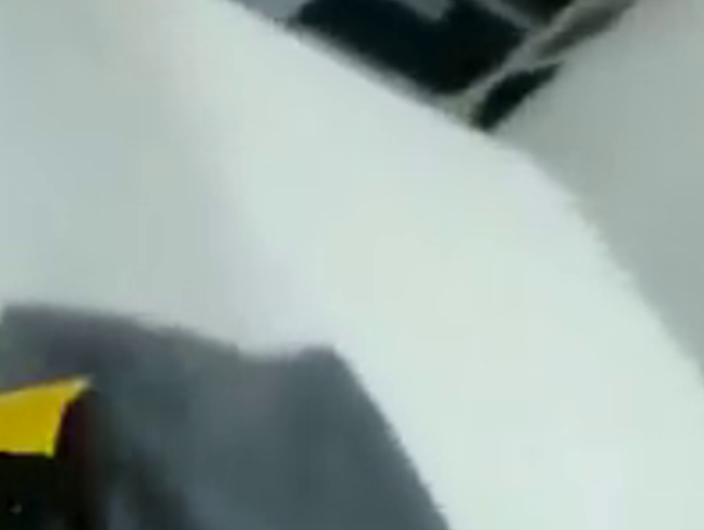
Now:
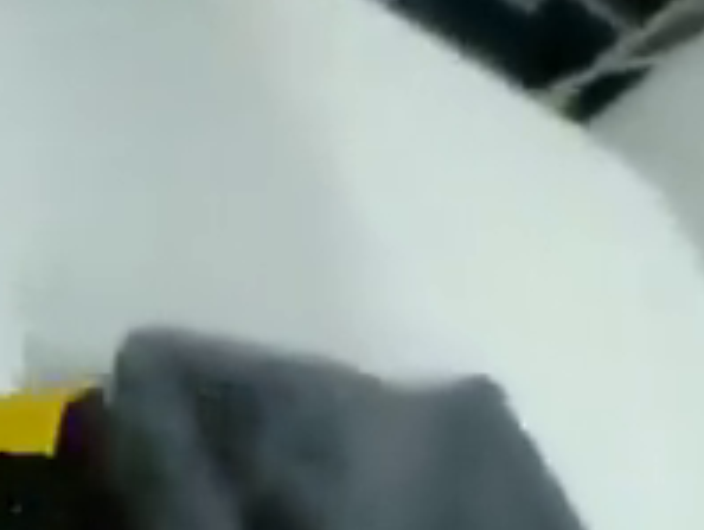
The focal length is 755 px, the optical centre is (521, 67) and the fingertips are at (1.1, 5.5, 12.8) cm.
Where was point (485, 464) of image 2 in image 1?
[327, 423]
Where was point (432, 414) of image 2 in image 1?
[279, 378]
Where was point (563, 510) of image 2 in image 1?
[403, 465]
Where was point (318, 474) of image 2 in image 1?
[161, 425]
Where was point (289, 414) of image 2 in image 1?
[133, 373]
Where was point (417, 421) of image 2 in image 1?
[265, 384]
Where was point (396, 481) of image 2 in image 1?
[239, 434]
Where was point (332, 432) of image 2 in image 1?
[178, 390]
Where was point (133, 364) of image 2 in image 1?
[7, 337]
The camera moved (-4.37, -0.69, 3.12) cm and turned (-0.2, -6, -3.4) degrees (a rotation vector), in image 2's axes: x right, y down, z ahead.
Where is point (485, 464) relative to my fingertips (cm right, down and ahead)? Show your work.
Match in image 1: (327, 423)
Lens distortion: too large to triangulate
Estimated depth ≈ 25.5 cm
Right of the camera ≈ -1.4 cm
Down from the camera ≈ 14.9 cm
Offset = (right, down, depth) − fingertips = (-1.4, 14.9, 25.5) − (1.1, 5.5, 12.8) = (-2.5, 9.4, 12.7) cm
Between the fingers? no
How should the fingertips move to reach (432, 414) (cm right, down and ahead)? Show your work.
Match in image 1: (279, 378)
Lens distortion: too large to triangulate
Estimated depth ≈ 26.0 cm
Right of the camera ≈ -3.4 cm
Down from the camera ≈ 13.0 cm
Offset = (right, down, depth) − fingertips = (-3.4, 13.0, 26.0) − (1.1, 5.5, 12.8) = (-4.5, 7.5, 13.2) cm
Between the fingers? no
